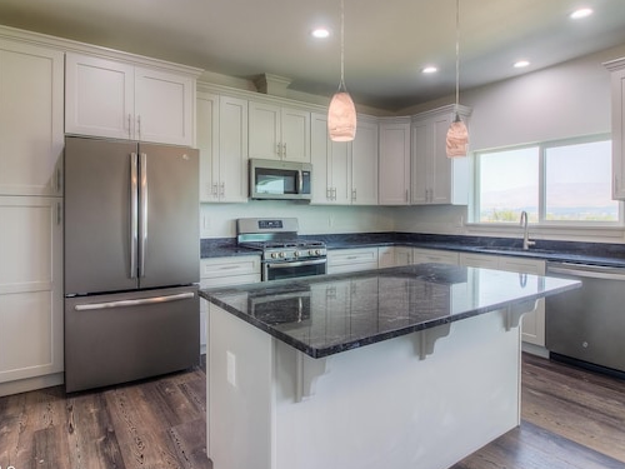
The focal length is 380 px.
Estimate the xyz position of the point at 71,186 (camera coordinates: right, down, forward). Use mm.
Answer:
(-1684, -333, 2651)

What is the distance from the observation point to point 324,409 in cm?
152

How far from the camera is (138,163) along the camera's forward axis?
112 inches

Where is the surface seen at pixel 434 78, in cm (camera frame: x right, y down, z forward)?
(135, -174, 427)

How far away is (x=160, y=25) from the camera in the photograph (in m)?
3.01

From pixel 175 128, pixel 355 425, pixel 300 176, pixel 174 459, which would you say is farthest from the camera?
pixel 300 176

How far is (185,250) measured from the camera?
122 inches

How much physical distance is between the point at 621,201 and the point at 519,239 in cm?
96

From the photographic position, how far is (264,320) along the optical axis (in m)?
1.33

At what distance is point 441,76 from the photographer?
423 centimetres

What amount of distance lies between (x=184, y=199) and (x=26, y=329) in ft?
4.73

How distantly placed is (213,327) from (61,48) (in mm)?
2463

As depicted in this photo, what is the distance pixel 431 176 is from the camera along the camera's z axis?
473 centimetres

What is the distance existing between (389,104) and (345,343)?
4.78m

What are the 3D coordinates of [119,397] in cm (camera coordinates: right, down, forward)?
(-139, 117, 276)

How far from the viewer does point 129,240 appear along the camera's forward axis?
282 cm

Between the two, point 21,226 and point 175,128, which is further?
point 175,128

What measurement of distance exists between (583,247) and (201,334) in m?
3.67

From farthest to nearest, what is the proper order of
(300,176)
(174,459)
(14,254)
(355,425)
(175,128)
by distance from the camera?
(300,176) → (175,128) → (14,254) → (174,459) → (355,425)

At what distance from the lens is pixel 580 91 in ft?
12.0

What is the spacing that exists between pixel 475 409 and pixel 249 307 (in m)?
1.49

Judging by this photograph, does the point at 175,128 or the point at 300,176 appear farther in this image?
the point at 300,176
